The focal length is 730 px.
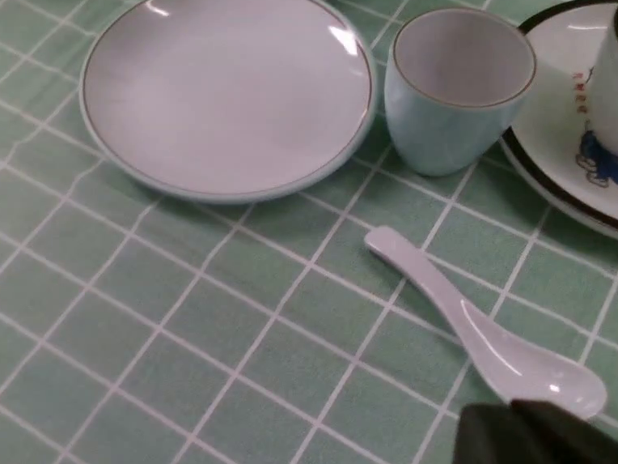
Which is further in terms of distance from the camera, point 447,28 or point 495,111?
point 447,28

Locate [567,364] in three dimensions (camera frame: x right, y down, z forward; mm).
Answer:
(123, 64, 364)

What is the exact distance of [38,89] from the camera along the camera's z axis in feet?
1.540

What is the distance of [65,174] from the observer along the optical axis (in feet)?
1.423

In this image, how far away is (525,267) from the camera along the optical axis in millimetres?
416

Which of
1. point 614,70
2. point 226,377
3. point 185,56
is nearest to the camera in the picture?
point 226,377

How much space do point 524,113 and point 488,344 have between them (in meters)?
0.156

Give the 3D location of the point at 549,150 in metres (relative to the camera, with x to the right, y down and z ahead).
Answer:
(0.141, -0.048, 0.453)

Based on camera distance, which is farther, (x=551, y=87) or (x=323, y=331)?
(x=551, y=87)

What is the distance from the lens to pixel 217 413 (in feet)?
1.181

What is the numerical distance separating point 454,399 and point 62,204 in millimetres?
244

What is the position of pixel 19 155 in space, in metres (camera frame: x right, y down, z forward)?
(-0.178, -0.047, 0.440)

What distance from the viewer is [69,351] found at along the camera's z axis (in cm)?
37.3

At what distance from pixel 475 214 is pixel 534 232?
33 millimetres

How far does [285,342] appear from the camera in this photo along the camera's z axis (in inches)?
15.07

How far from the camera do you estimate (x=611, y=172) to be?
17.61 inches

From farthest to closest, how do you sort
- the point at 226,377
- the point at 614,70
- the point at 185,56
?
1. the point at 185,56
2. the point at 614,70
3. the point at 226,377

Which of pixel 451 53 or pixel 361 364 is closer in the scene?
pixel 361 364

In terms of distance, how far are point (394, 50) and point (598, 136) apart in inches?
5.64

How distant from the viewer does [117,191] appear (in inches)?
16.88

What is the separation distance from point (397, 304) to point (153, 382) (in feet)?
0.447

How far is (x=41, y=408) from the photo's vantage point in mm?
356

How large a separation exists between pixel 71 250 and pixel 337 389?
0.168 meters
